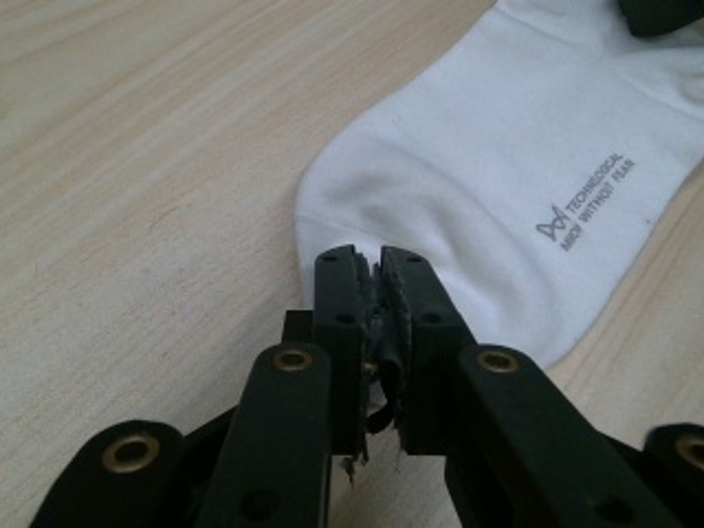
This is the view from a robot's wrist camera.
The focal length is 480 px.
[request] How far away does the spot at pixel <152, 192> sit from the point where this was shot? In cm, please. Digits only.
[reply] 12.4
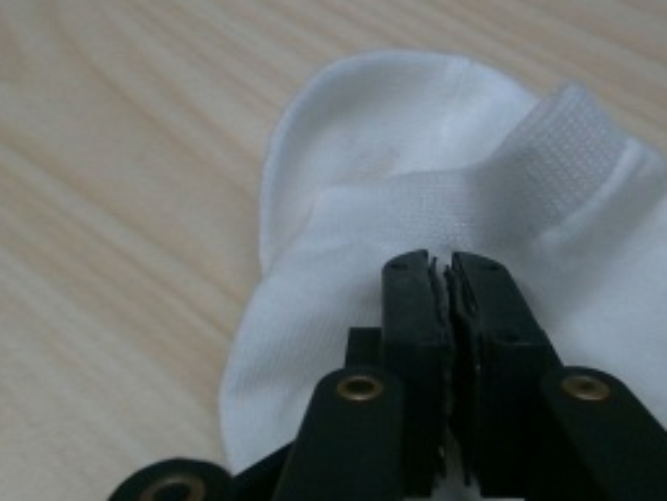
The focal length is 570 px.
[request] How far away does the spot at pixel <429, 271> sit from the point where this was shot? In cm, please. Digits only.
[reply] 9.0
